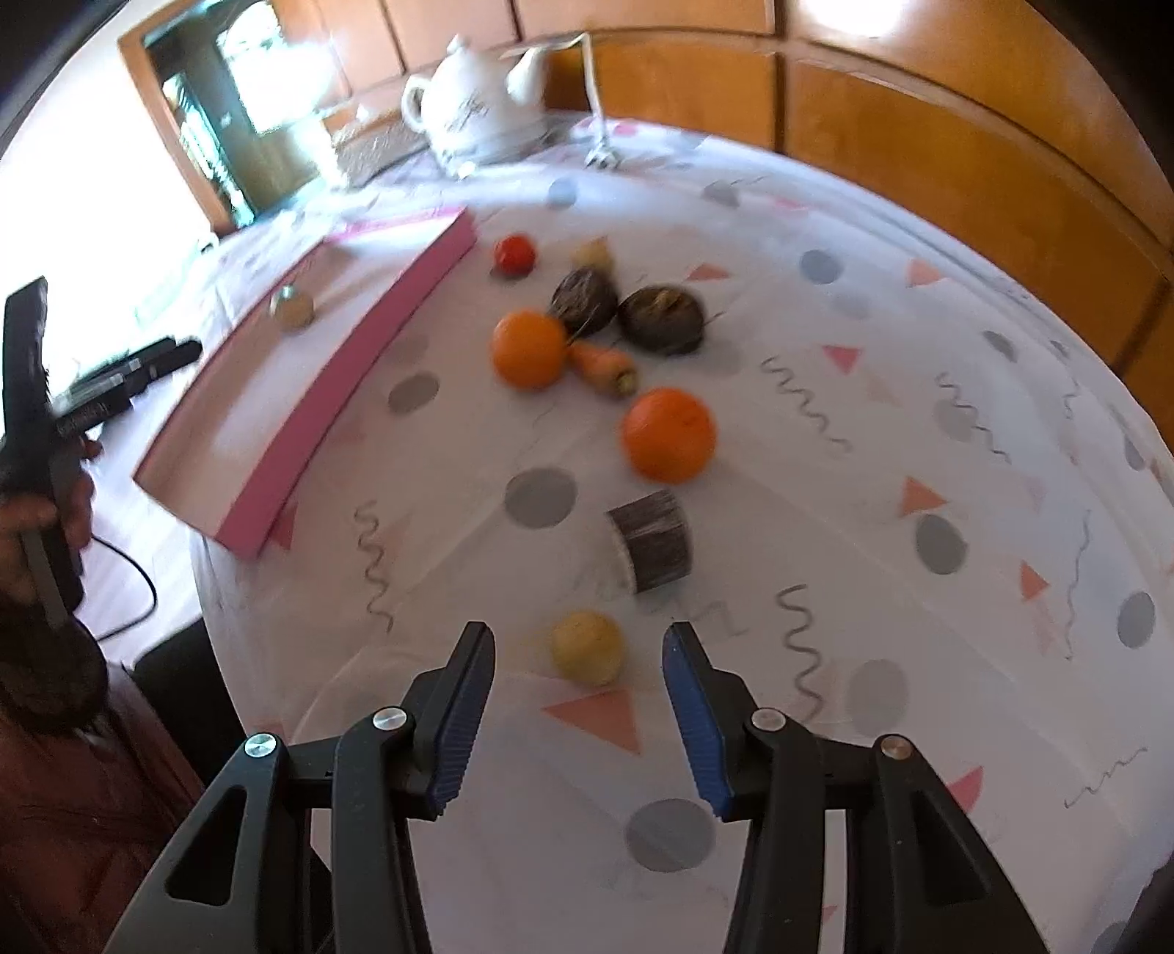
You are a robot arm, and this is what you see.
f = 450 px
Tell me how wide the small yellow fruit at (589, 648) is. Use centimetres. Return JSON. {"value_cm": 2.6}
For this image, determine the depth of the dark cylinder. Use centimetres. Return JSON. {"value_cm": 14.9}
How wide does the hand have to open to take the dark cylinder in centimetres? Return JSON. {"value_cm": 2.4}
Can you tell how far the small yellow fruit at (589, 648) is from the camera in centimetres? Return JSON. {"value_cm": 14.1}
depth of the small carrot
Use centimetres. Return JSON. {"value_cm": 20.0}
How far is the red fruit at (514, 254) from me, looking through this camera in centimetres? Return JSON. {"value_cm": 26.1}
